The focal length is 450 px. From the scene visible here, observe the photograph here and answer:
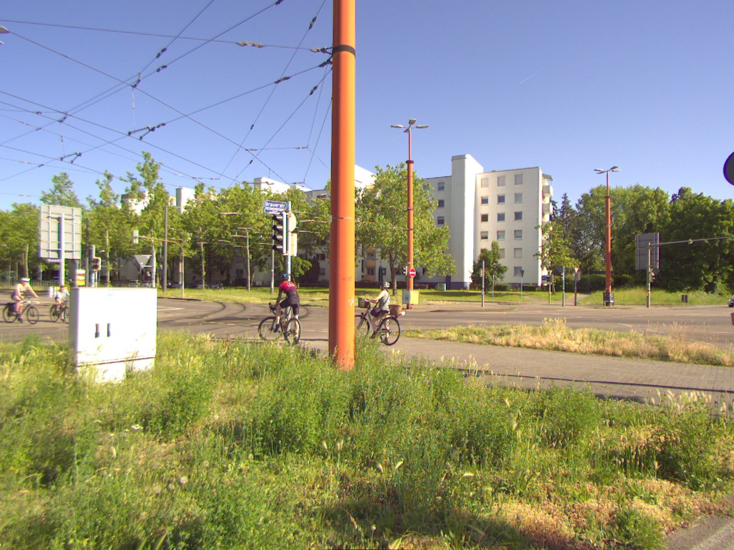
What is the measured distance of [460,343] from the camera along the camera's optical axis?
11318mm

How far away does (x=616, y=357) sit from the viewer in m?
9.47

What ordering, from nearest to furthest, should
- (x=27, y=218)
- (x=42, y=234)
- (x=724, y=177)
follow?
1. (x=724, y=177)
2. (x=42, y=234)
3. (x=27, y=218)

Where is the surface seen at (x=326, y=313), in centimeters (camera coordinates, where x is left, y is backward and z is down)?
(68, -765, 63)

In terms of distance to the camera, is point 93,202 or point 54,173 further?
point 54,173

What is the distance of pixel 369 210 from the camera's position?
54.6m

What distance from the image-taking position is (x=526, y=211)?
70137 millimetres

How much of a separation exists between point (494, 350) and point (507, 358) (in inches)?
32.6

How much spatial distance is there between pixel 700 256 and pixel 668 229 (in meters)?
4.84

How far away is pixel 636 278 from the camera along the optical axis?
198 feet

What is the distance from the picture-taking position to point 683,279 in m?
57.9

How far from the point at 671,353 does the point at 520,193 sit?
6486 centimetres

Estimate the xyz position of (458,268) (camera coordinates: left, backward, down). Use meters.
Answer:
(-14.37, -70.70, -0.95)

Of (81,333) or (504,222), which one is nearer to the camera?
(81,333)

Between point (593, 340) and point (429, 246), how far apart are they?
145 feet

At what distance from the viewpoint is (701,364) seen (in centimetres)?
866

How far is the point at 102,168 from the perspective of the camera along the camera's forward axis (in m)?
50.6

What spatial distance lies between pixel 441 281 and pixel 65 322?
6227cm

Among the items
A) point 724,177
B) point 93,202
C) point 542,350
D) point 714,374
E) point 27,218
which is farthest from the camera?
point 27,218

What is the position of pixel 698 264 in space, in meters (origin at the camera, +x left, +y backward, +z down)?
(-41.75, -56.93, -1.32)

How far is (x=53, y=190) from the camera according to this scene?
55391mm

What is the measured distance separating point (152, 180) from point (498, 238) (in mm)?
50330

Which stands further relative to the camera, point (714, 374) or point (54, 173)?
point (54, 173)
